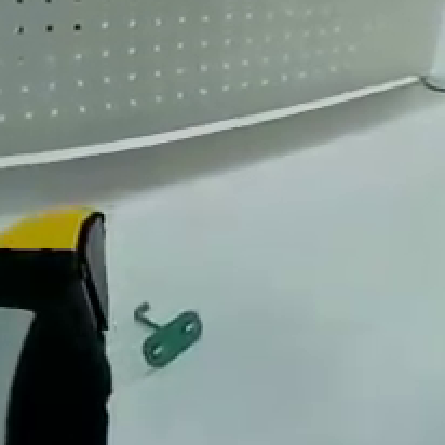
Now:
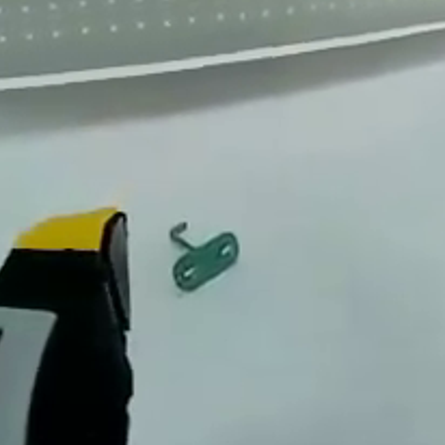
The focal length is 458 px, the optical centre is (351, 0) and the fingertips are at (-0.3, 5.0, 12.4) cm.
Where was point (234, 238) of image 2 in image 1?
[196, 316]
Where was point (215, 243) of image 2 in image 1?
[179, 322]
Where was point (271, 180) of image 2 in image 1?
[225, 256]
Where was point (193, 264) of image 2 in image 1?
[160, 343]
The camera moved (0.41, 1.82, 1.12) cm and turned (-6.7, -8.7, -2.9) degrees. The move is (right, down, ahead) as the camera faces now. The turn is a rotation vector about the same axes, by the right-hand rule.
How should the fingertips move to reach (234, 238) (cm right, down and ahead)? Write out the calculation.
In image 1: (196, 316)
Lens distortion: too large to triangulate
Depth by eye ~ 22.4 cm
Right of the camera ~ -6.5 cm
Down from the camera ~ 13.2 cm
From the fingertips = (right, down, depth) - fingertips = (-6.5, 13.2, 22.4) - (-0.3, 5.0, 12.4) = (-6.2, 8.2, 10.0) cm
Would closing now pinch that exact spot? no
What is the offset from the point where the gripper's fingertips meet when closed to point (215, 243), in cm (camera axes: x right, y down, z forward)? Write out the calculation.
In image 1: (179, 322)
Lens distortion: too large to triangulate
Depth by eye ~ 21.4 cm
Right of the camera ~ -7.3 cm
Down from the camera ~ 13.1 cm
From the fingertips = (right, down, depth) - fingertips = (-7.3, 13.1, 21.4) - (-0.3, 5.0, 12.4) = (-7.0, 8.1, 9.0) cm
Would closing now pinch that exact spot? no
